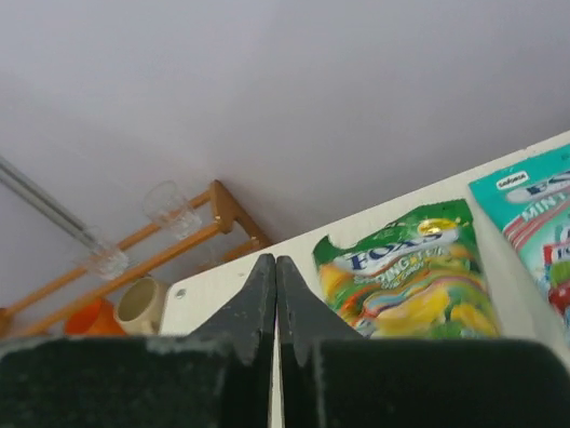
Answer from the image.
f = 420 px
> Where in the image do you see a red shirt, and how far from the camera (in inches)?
I don't see the red shirt anywhere in the frame.
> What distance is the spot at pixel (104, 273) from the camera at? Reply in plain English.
Looks like 25.6in.
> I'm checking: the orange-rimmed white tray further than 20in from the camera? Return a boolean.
This photo doesn't show any orange-rimmed white tray.
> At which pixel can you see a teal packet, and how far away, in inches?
(562, 233), 10.5in
